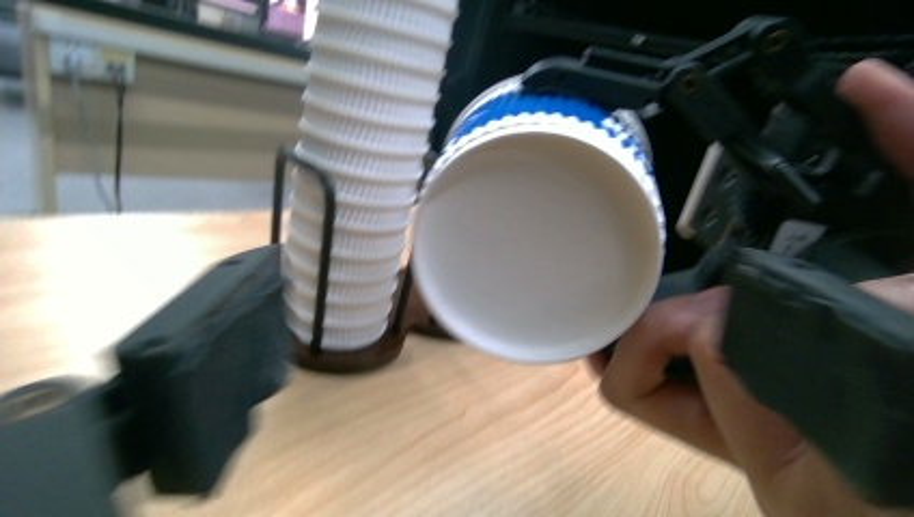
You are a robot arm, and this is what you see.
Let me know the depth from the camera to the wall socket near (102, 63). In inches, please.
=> Around 46.8 inches.
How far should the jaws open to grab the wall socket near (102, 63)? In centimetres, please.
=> I'd put it at 9.0 centimetres.
